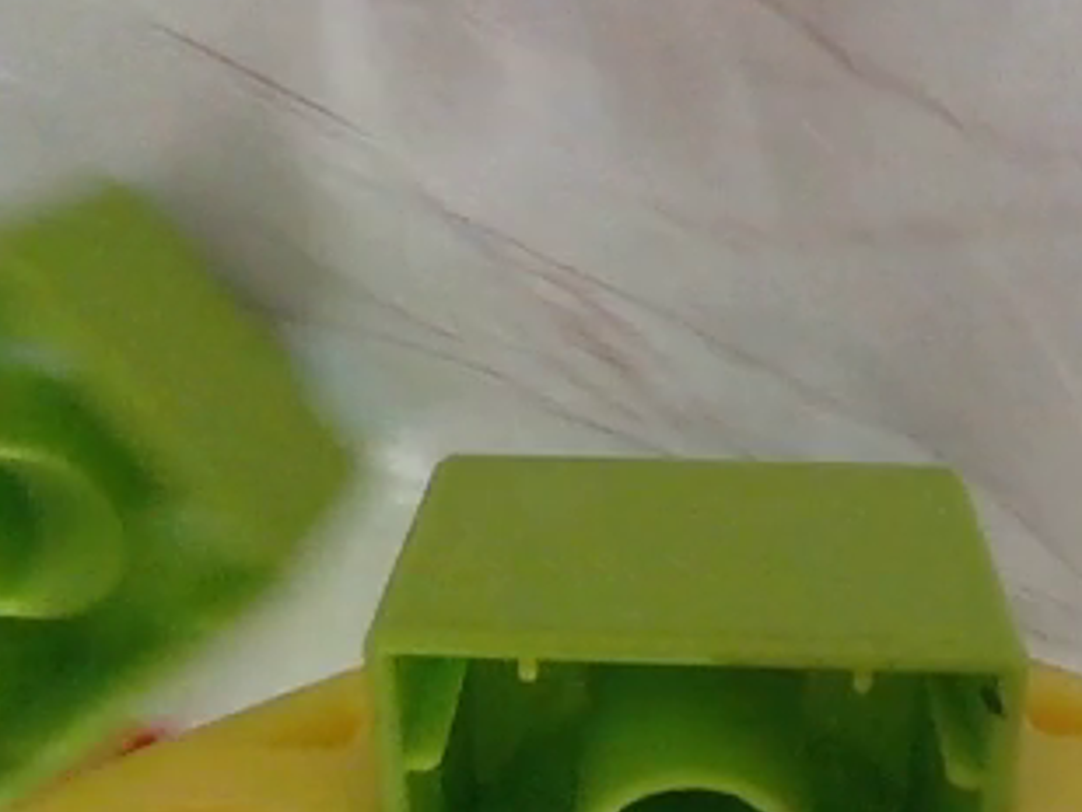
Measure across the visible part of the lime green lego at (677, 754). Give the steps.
Actual size ≈ 3.1 cm
Edge pixels: (379, 754), (1013, 754)
Size in pixels = 1013 − 379 = 634 px
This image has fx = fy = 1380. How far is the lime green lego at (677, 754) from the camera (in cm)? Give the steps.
Distance = focal length × actual size / size in pixels = 1380 × 3.1 / 634 = 6.7 cm
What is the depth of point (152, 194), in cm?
11.0
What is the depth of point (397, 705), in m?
0.068
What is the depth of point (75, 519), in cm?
9.4
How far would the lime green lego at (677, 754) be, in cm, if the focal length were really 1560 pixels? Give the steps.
Distance = focal length × actual size / size in pixels = 1560 × 3.1 / 634 = 7.6 cm
